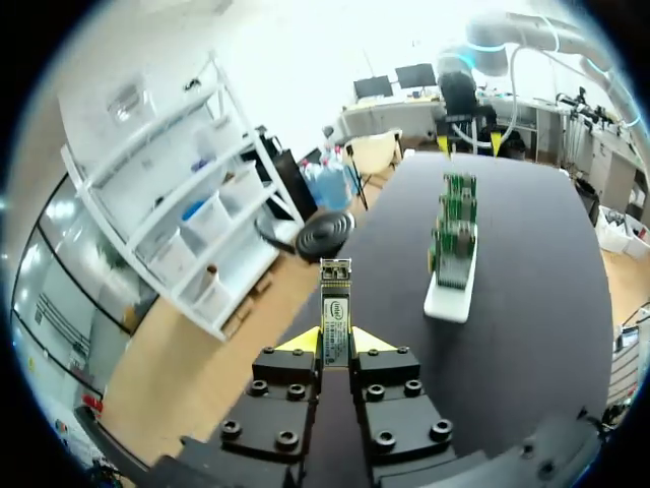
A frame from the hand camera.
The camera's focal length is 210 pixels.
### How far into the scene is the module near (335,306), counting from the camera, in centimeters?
~9.8 centimeters

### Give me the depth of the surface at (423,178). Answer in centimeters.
~61.7 centimeters

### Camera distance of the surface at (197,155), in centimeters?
~133.3 centimeters

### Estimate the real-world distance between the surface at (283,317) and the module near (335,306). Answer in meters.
~1.385 meters

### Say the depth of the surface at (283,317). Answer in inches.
~53.8 inches

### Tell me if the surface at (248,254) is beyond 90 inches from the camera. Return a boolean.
False

